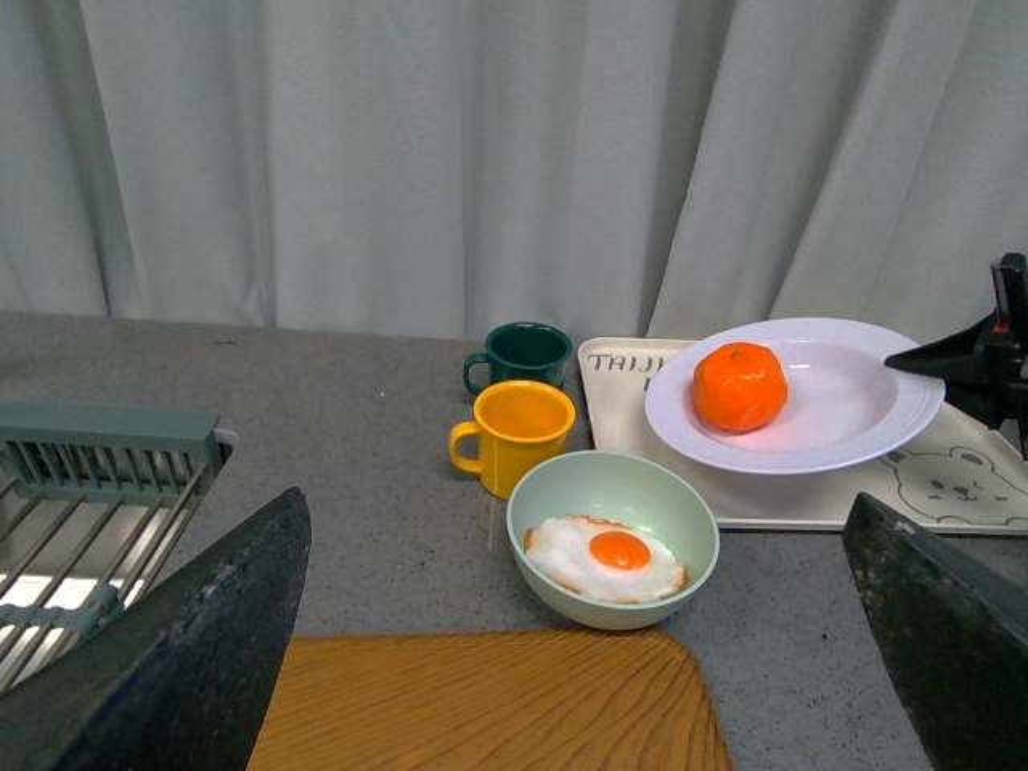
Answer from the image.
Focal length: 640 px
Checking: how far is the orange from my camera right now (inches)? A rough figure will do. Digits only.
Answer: 19
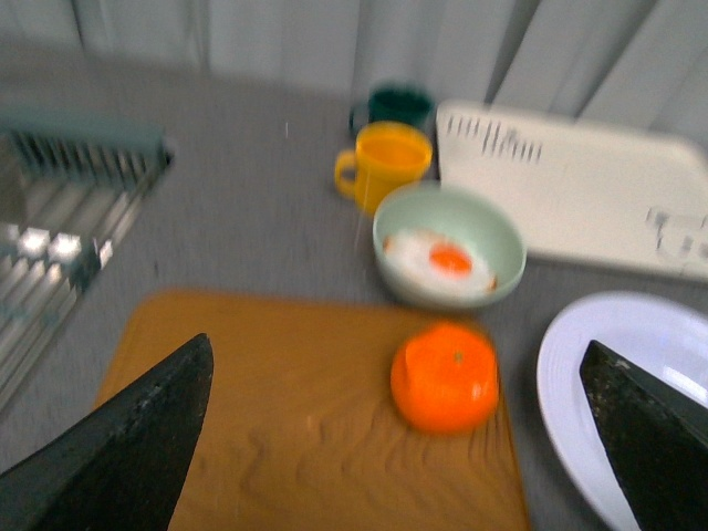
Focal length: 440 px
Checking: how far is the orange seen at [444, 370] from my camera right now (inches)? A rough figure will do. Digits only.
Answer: 11
